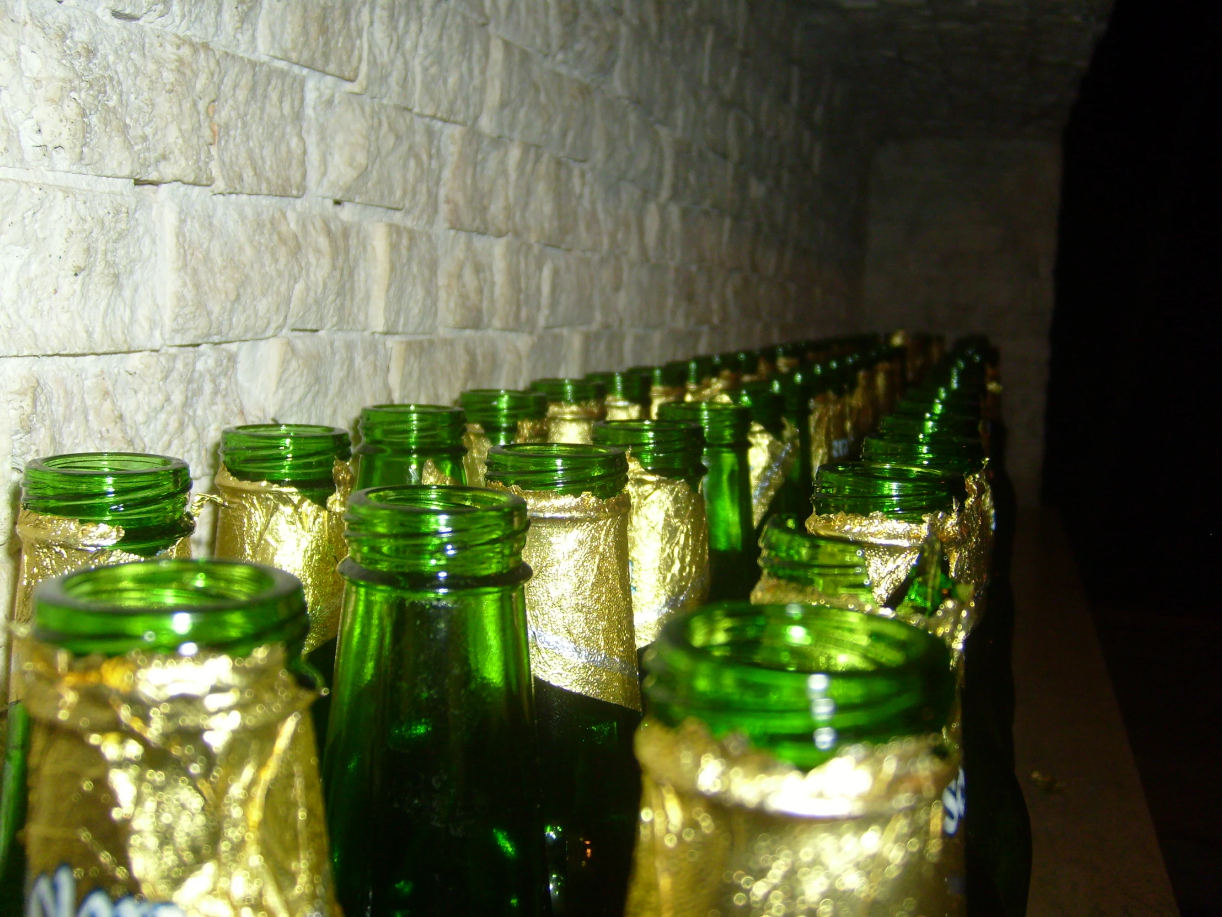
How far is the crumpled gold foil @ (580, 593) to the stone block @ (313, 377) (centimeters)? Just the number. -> 19.5
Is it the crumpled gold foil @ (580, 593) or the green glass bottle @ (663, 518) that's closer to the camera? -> crumpled gold foil
